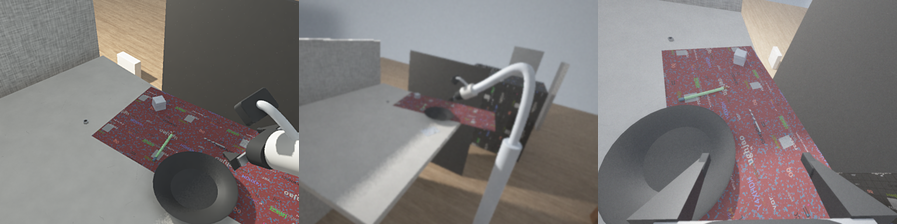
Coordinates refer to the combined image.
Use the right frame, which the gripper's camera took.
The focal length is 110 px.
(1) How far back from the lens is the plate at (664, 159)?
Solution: Around 16.7 cm.
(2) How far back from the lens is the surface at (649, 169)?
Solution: Around 15.8 cm.
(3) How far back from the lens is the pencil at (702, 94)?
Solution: Around 23.5 cm.
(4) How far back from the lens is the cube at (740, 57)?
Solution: Around 29.0 cm.
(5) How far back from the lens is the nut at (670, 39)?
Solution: Around 30.6 cm.
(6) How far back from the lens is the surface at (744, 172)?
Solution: Around 18.1 cm.
